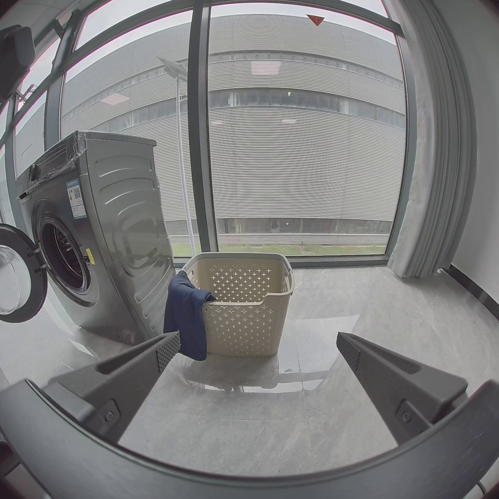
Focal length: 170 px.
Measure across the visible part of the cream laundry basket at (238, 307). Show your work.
True size ≈ 41.6 cm
Opposite edges: (238, 356), (239, 252)
Apparent size = √((239 − 238)² + (356 − 252)²) = 104 px
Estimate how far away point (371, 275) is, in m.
1.098
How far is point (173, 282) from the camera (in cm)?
48.3
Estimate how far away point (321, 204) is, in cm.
110.6
